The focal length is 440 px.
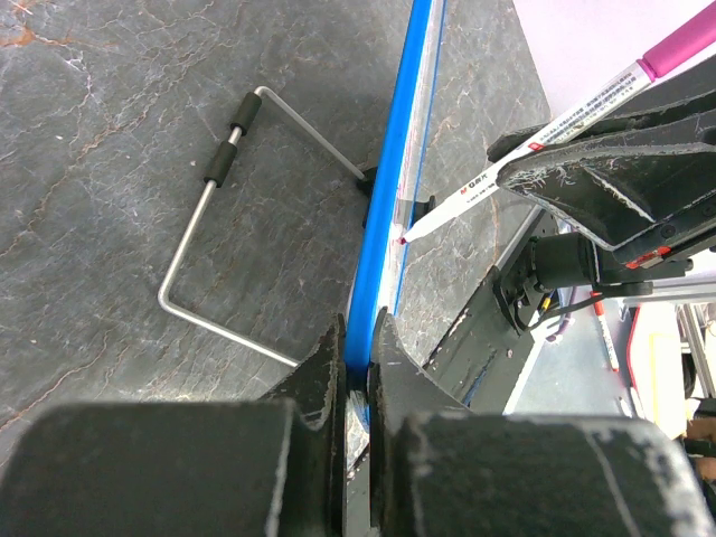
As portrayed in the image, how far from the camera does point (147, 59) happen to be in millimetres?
233

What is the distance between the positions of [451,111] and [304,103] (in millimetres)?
200

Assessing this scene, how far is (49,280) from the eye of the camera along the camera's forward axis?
0.621 feet

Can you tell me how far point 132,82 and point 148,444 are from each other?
24.6 cm

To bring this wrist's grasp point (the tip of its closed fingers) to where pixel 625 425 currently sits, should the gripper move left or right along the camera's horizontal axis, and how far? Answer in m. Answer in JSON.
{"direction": "right", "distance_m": 0.022}

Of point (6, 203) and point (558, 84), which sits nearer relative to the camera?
point (6, 203)

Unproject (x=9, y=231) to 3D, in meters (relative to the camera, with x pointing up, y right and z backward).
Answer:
(0.016, -0.149, -0.182)

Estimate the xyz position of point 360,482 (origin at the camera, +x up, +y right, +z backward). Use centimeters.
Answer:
(-14.5, -0.3, -29.8)

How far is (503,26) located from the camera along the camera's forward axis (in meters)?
0.585

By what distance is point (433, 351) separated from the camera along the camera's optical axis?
382 mm

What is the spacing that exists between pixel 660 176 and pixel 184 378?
0.247 m

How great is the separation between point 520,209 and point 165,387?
45.6cm

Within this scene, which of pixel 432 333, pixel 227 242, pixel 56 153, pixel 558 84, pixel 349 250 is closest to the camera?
pixel 56 153

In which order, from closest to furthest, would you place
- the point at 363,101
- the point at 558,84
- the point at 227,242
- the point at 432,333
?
1. the point at 227,242
2. the point at 363,101
3. the point at 432,333
4. the point at 558,84

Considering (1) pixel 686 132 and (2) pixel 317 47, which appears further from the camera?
(2) pixel 317 47

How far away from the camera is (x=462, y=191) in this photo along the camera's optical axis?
205 mm

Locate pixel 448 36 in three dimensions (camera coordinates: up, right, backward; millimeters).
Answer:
(252, 90, -470)

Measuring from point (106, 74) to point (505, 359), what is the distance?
41.2 centimetres

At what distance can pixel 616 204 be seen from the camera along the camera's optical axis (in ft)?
0.674

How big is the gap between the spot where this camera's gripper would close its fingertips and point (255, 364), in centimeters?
12.7

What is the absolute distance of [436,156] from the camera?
42.2 centimetres

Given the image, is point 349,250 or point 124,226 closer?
point 124,226

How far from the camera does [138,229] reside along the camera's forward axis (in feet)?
0.716

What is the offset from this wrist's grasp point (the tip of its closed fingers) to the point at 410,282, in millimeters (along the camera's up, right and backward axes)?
(9, 40, -219)

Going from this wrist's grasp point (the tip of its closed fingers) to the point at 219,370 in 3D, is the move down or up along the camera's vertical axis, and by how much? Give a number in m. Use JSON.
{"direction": "down", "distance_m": 0.036}

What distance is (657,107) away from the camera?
7.14 inches

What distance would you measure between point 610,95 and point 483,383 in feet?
1.028
